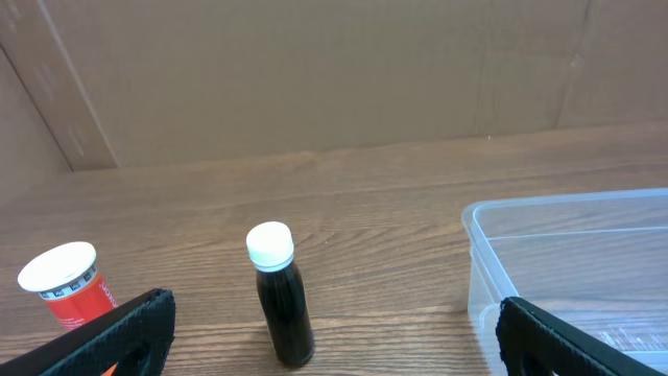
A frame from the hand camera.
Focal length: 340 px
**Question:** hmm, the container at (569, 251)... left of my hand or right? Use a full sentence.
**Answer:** Aligning the TCP with the container at (569, 251) requires a shift to the right.

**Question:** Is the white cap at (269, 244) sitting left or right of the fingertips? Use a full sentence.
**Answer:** To line up with the white cap at (269, 244), the gripper must shift left.

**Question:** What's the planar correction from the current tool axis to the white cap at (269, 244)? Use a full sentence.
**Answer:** The in-plane displacement from the gripper axis to the white cap at (269, 244) amounts to 1.6 inches left and 2.1 inches down.

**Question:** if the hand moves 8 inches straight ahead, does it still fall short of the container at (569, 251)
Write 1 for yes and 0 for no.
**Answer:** 0

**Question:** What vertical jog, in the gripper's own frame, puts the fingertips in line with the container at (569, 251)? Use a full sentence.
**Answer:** For the arm to point straight at the container at (569, 251), its up/down shift in the gripper frame is 3.5 inches down.

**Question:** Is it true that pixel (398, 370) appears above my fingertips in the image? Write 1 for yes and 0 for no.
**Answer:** 0.

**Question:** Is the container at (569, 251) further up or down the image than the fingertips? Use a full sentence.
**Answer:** In the image, the container at (569, 251) appears further up.

